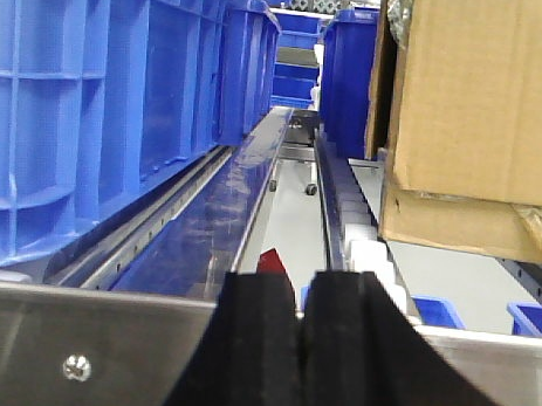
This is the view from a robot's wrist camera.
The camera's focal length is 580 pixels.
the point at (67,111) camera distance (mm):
266
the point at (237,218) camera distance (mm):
339
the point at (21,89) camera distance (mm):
239
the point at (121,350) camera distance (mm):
186
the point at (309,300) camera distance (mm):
104
